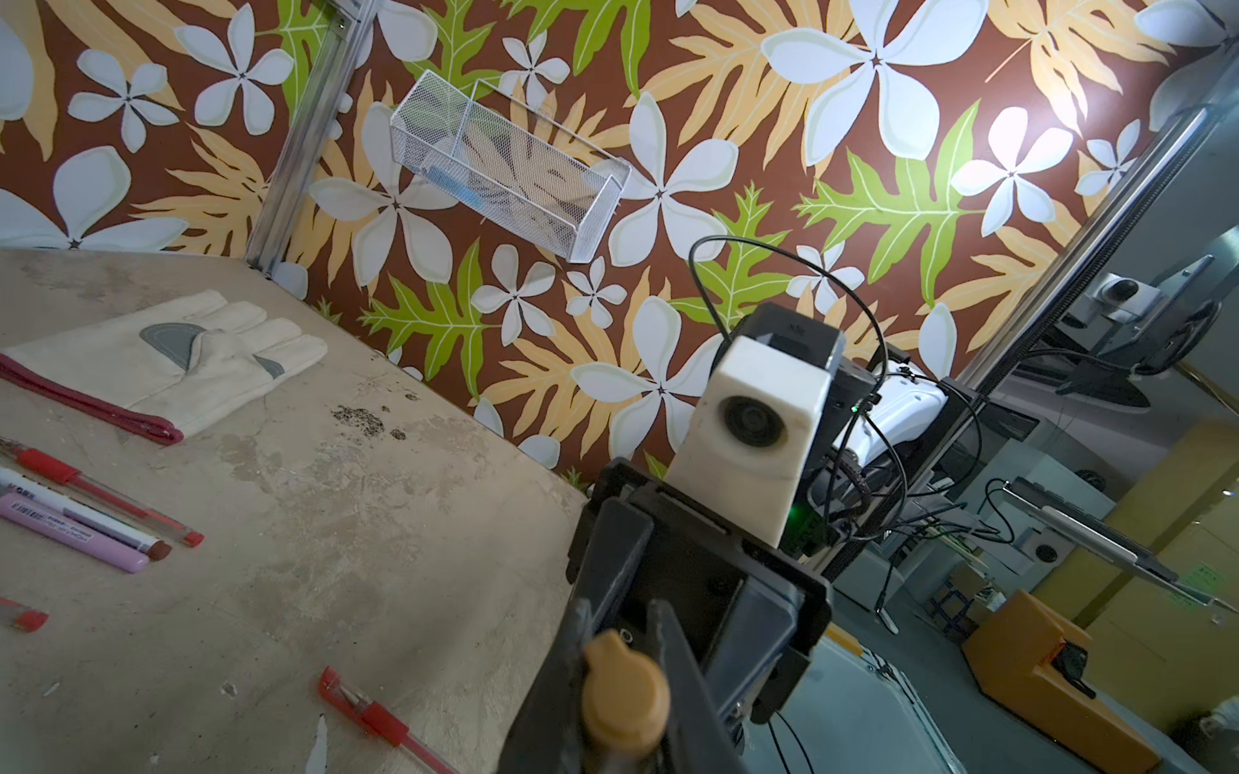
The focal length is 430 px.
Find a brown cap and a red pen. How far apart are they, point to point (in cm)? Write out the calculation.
Brown cap: at (626, 697), depth ≈ 6.6 cm
Red pen: at (368, 713), depth ≈ 27.5 cm
Offset across the image ≈ 22.0 cm
Depth offset = 27.5 - 6.6 = 20.9 cm
Distance = √(offset across the image² + depth offset²) = √(22.0² + 20.9²) = 30.3 cm
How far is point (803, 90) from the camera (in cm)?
58.7
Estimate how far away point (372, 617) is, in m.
0.332
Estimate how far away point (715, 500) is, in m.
0.175
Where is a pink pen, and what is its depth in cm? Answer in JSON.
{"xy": [135, 560], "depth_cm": 26.8}
